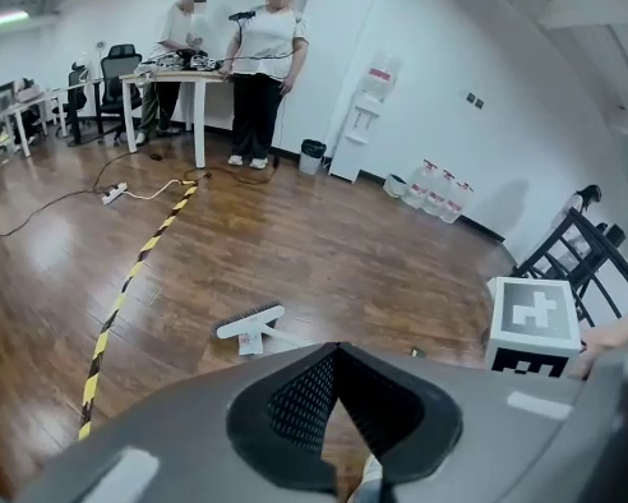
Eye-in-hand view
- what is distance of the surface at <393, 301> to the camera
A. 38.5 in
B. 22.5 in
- A
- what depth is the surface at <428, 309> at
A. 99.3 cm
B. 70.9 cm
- A
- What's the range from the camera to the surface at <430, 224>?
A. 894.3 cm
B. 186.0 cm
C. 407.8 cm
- B
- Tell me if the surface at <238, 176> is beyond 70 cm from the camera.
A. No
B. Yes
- B
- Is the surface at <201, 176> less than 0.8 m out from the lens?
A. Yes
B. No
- B
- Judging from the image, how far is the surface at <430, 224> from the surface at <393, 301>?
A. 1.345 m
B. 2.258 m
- A
